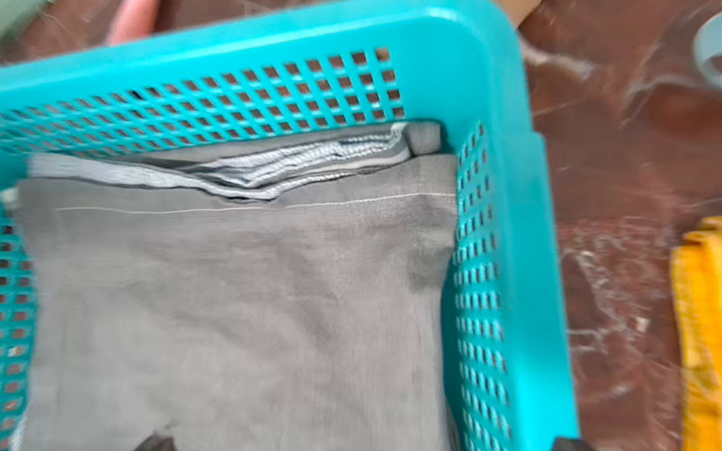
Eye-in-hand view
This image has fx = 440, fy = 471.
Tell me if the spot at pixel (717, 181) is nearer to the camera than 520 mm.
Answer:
yes
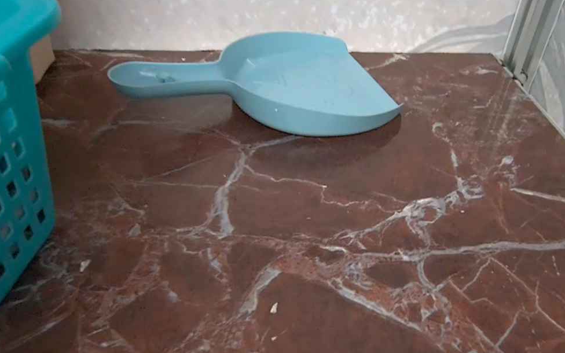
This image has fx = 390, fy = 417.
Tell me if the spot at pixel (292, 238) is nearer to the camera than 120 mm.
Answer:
no
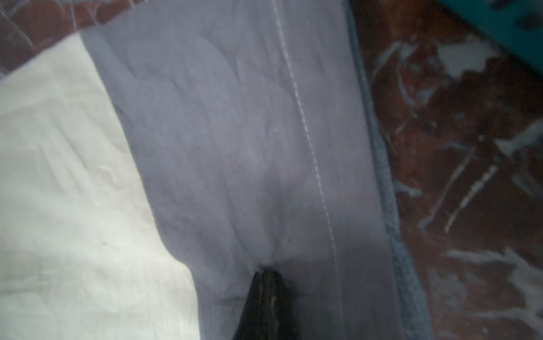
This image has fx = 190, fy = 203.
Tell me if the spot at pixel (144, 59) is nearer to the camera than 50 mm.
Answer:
no
